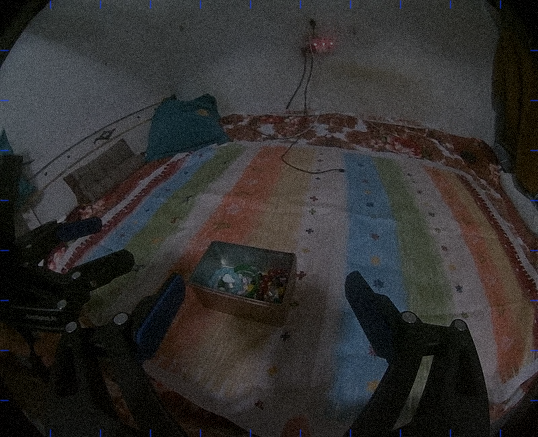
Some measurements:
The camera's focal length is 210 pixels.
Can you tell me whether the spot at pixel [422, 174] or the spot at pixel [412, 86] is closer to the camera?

spot at pixel [422, 174]

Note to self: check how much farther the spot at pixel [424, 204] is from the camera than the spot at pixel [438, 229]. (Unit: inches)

3.0

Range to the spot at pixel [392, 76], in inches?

27.9

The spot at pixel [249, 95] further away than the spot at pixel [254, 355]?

yep

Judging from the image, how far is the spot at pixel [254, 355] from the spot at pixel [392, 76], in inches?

47.7

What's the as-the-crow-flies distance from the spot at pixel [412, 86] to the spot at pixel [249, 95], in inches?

35.8

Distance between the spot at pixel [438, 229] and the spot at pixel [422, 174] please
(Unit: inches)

12.1

